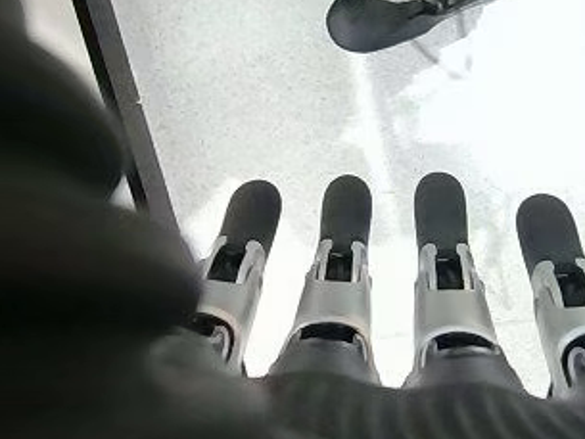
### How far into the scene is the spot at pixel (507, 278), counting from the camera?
The camera is 59.8 cm from the spot at pixel (507, 278).

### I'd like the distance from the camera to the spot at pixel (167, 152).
Approximately 66.1 cm.

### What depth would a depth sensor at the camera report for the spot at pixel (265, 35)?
Maybe 59.8 cm.

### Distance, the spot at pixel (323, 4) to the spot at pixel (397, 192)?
About 21.0 cm, straight-line.

